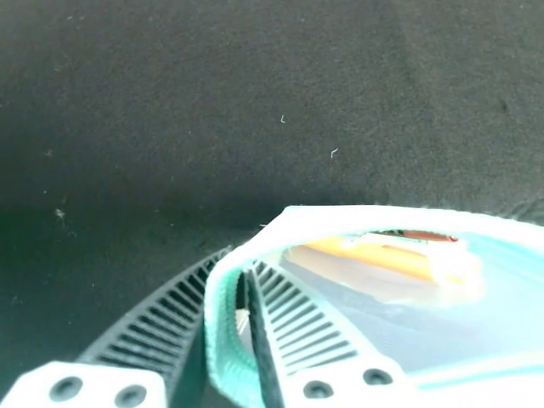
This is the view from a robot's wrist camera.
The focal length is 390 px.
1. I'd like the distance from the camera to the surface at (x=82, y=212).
Roughly 241 millimetres.
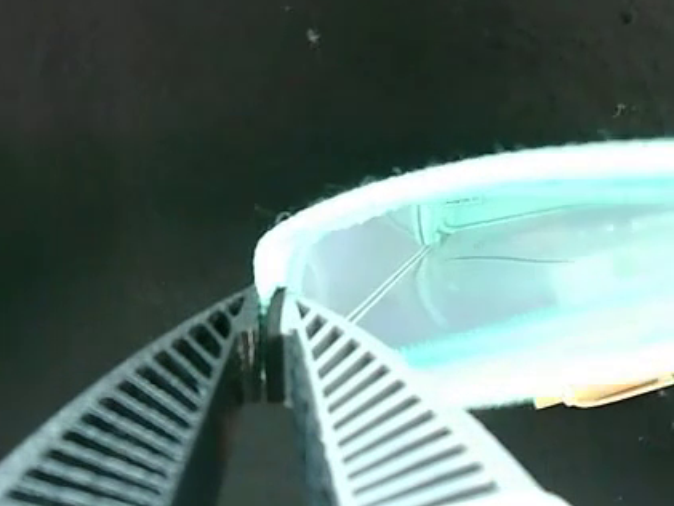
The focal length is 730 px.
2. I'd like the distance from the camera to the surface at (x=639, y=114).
Roughly 292 millimetres.
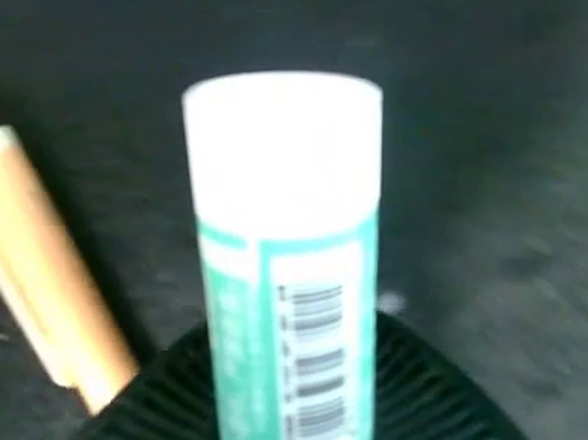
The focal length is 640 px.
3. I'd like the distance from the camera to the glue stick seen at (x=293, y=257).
Roughly 78 millimetres.
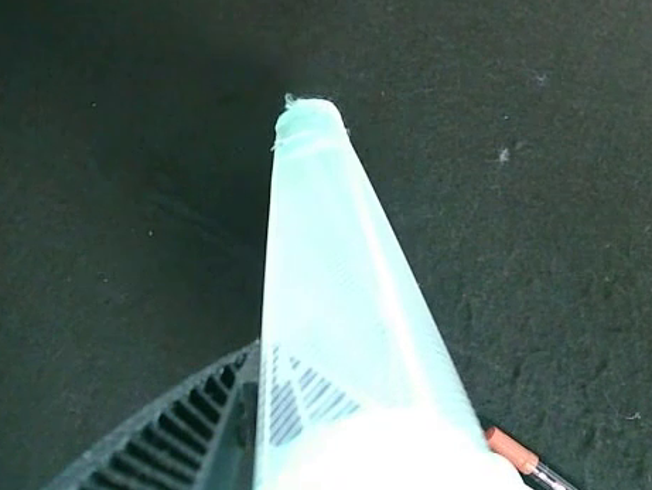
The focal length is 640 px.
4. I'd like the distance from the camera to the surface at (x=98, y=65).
Roughly 273 millimetres.
